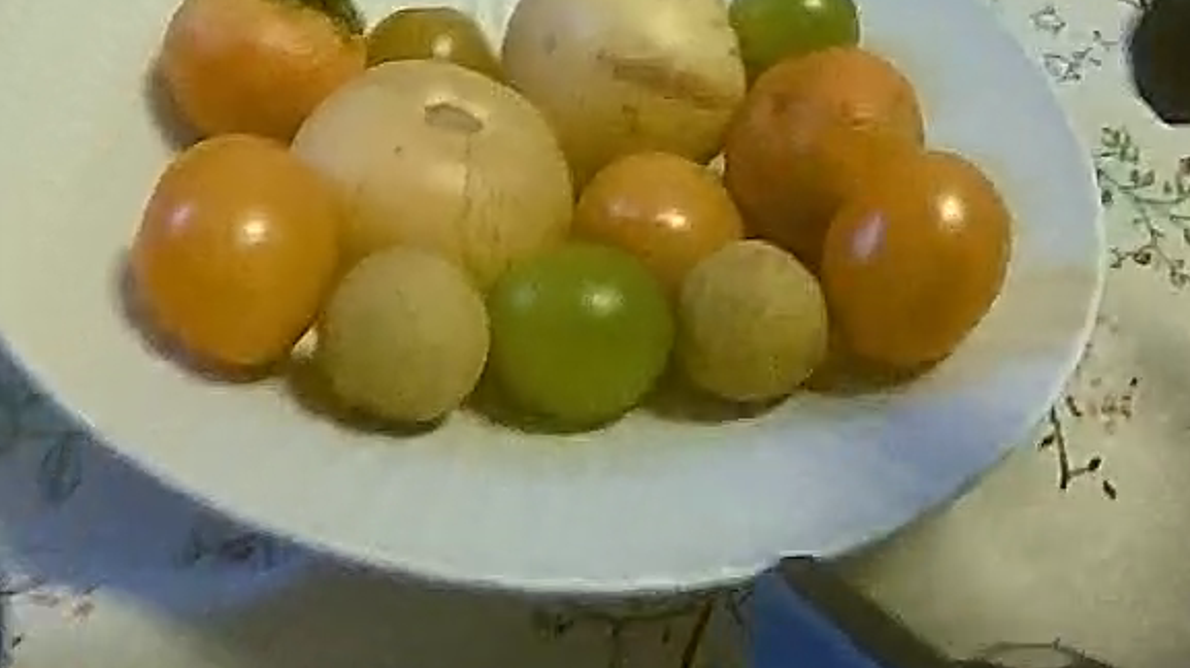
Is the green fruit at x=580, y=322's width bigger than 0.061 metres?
no
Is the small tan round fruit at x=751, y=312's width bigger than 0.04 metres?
no
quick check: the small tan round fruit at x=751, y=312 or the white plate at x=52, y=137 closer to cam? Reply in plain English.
the small tan round fruit
